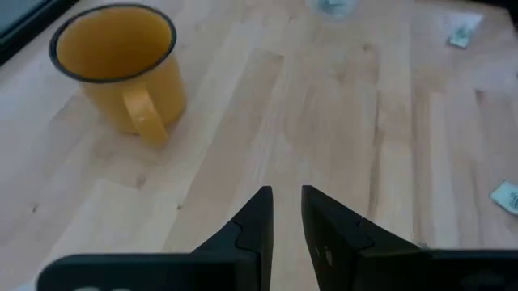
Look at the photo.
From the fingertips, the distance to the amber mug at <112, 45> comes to 29 centimeters.
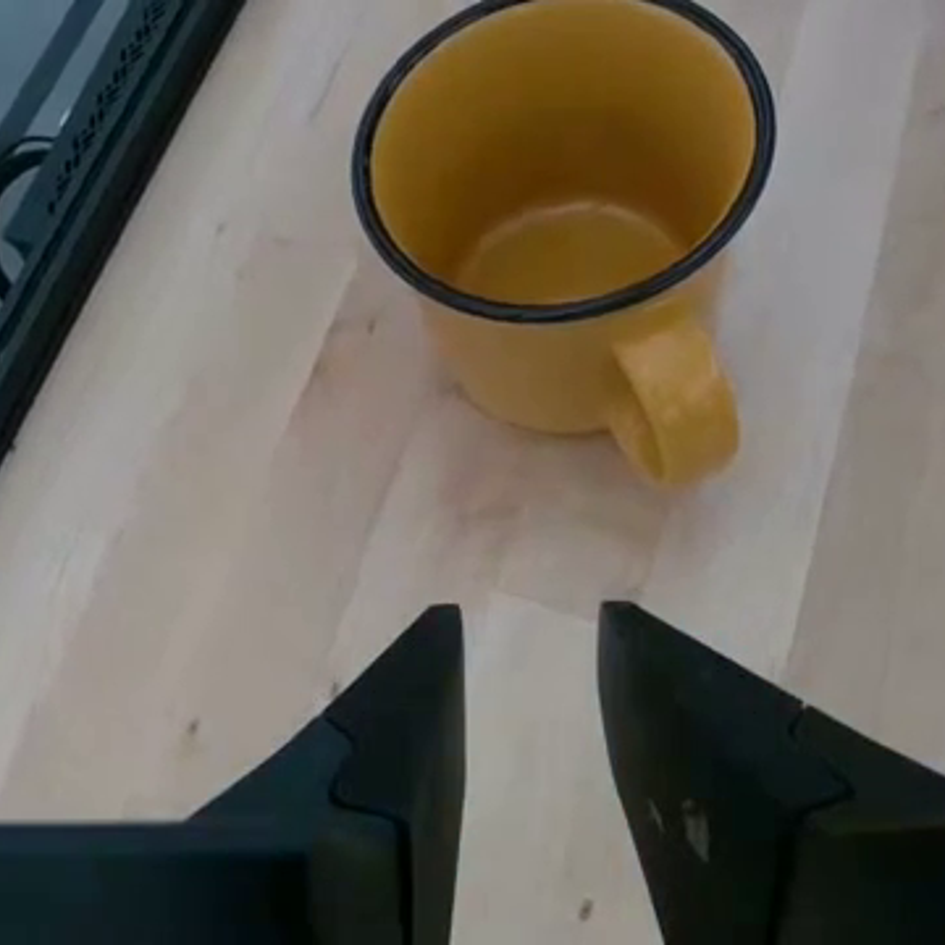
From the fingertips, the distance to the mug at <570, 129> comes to 22 centimeters.
